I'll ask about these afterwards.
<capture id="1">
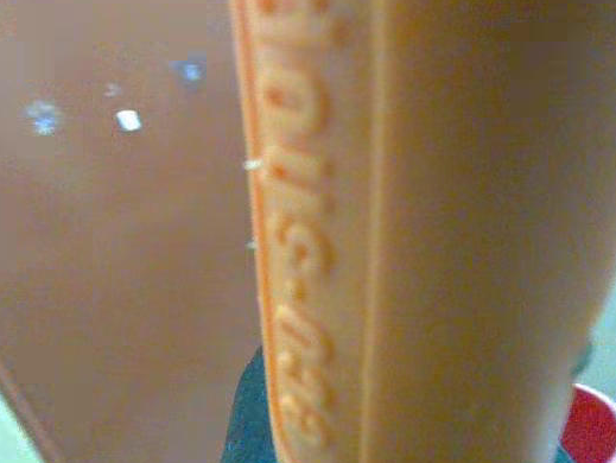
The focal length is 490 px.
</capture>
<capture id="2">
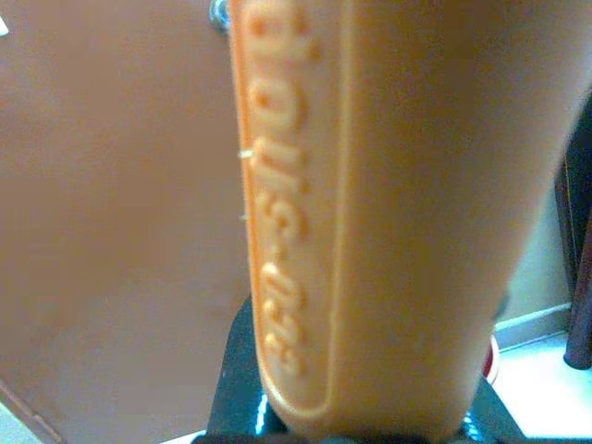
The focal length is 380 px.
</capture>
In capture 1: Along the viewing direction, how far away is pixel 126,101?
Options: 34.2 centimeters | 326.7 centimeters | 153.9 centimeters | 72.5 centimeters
72.5 centimeters
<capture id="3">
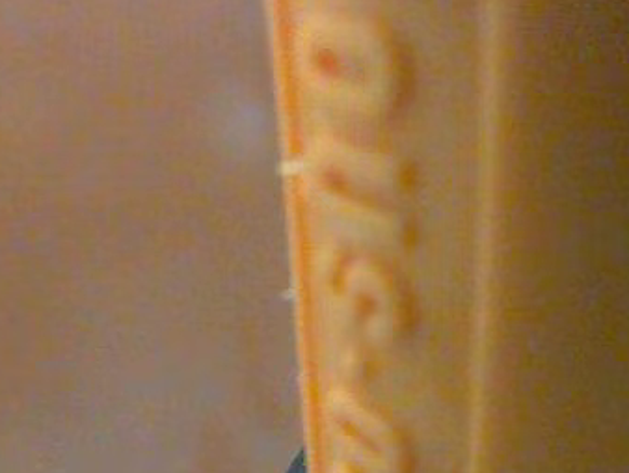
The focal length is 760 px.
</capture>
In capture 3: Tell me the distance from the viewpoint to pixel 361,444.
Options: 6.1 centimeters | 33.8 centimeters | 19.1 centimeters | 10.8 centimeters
6.1 centimeters
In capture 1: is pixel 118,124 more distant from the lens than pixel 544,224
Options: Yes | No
Yes
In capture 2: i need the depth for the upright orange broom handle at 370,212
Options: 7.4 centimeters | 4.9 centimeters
4.9 centimeters
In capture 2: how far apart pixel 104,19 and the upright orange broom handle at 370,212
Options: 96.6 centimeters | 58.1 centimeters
58.1 centimeters
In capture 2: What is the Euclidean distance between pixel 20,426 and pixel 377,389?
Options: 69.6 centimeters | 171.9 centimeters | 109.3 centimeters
109.3 centimeters
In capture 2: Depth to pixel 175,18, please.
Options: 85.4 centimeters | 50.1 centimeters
50.1 centimeters
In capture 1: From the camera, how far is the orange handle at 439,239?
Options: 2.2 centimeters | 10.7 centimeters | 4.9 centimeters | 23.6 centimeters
4.9 centimeters
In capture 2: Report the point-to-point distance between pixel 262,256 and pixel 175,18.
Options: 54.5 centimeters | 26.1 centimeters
54.5 centimeters
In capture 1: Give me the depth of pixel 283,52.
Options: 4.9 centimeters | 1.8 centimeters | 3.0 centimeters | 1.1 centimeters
4.9 centimeters
